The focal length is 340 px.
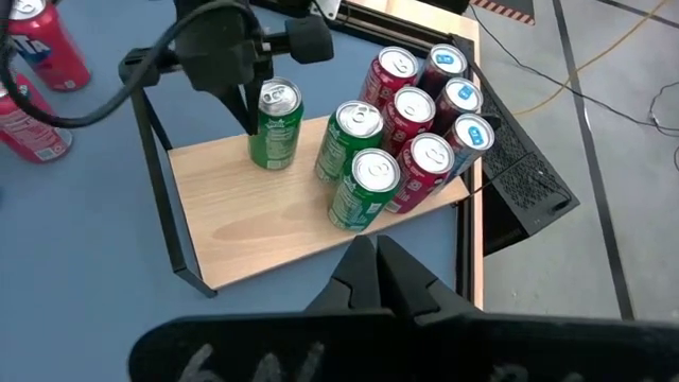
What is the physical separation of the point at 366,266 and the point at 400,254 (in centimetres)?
1.2

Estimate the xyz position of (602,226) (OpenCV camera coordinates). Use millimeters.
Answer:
(1421, 186, 1867)

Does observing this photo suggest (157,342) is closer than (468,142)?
Yes

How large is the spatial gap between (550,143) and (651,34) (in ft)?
6.350

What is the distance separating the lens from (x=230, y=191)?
17.86 inches

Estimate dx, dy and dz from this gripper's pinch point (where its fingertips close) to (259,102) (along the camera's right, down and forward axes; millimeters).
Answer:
(-96, -110, 238)

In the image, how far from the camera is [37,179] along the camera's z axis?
0.443 metres

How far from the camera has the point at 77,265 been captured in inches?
16.29

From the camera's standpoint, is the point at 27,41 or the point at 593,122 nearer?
the point at 27,41

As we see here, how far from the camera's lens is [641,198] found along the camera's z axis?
203.0 cm

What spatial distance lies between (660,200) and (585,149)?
0.540 metres

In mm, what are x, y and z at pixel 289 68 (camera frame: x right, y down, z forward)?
(-99, -225, 620)

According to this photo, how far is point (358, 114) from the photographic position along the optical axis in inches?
15.56

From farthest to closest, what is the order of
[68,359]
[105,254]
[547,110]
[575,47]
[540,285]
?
[575,47] > [547,110] > [540,285] > [105,254] > [68,359]

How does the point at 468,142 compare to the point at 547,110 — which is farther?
the point at 547,110

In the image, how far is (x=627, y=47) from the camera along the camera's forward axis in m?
2.708

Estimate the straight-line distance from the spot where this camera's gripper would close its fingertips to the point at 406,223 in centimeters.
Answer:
44.7

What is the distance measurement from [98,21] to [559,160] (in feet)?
7.257

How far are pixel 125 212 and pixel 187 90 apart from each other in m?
0.218

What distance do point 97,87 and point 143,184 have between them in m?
0.183

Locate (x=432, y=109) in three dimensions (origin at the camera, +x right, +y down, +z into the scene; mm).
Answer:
(110, -103, 427)

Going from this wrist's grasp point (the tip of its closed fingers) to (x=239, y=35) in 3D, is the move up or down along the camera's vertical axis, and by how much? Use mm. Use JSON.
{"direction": "up", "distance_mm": 133}

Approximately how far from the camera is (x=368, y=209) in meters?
0.386

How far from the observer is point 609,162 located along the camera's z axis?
209.8 cm

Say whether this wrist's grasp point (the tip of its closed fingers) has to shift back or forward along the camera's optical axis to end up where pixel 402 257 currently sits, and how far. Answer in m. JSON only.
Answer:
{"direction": "back", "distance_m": 0.022}

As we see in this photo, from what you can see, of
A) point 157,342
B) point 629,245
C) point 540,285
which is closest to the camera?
point 157,342

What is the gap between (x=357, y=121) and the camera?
0.389 meters
